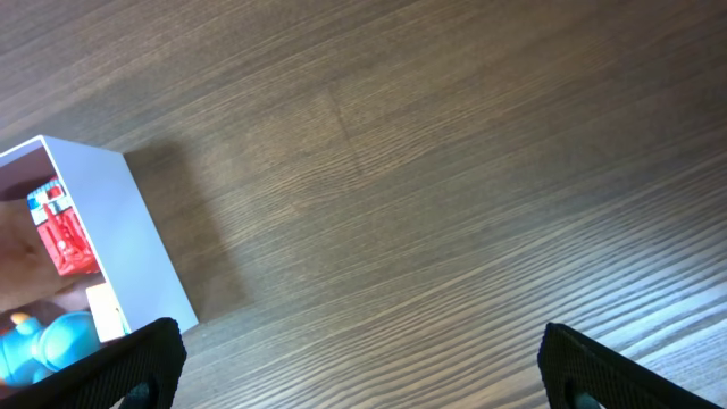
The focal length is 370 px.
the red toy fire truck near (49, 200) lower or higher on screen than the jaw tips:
Higher.
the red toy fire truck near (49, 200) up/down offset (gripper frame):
Down 0.051 m.
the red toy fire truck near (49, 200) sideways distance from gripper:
Left 0.257 m.
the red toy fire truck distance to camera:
0.300 m.
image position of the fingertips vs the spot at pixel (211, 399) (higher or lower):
Higher.
